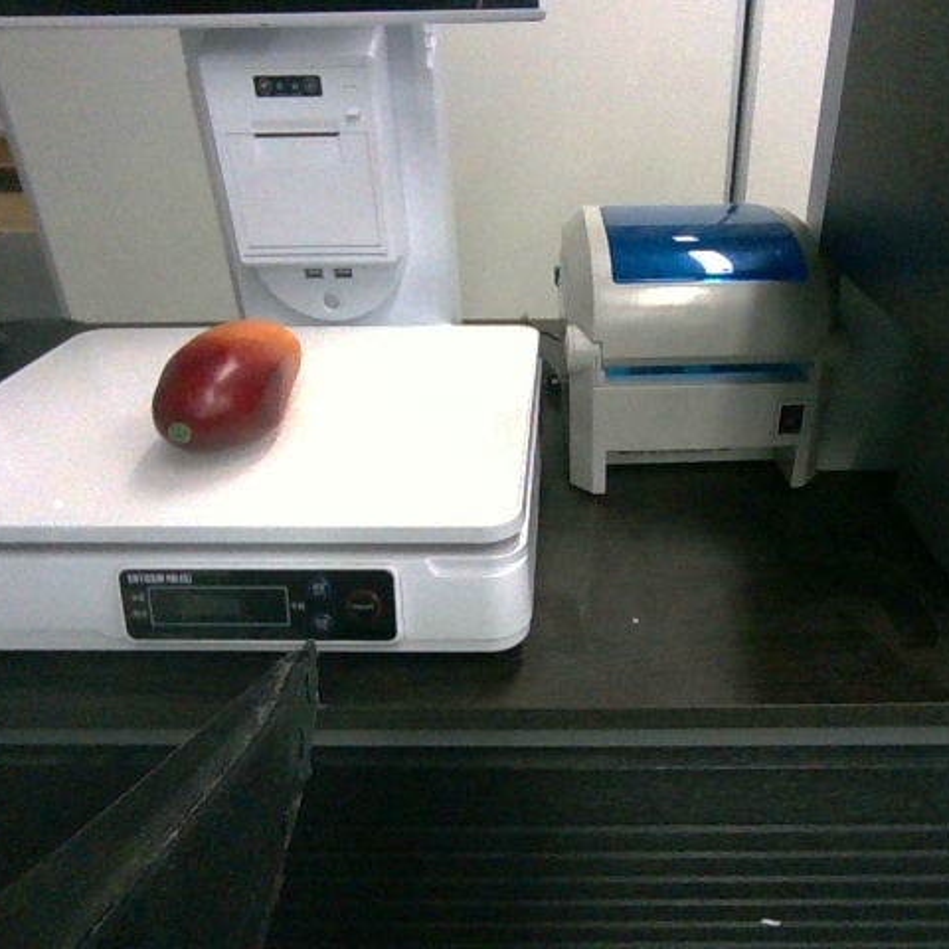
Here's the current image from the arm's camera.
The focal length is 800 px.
Input: Need depth of the mango from the camera.
Output: approximately 15.7 inches
Input: Planning a pinch grasp on the mango: how wide is it?
Output: approximately 2.7 inches
